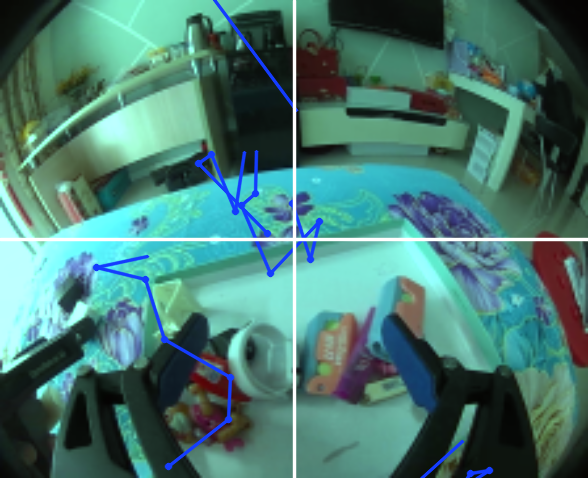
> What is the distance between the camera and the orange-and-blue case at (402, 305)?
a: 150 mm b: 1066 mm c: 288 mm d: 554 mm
a
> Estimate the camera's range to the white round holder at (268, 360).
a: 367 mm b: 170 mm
b
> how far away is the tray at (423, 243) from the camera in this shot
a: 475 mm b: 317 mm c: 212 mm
c
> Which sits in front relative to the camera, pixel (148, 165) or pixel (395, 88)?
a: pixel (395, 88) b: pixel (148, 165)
a
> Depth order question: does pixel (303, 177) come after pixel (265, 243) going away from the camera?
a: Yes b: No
a
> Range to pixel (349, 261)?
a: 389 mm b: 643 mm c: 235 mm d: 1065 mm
c
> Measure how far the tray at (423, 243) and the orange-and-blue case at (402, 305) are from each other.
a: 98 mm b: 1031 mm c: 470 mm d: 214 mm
a
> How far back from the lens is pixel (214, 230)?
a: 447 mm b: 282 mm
b
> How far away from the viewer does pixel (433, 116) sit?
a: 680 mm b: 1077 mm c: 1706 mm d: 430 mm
b
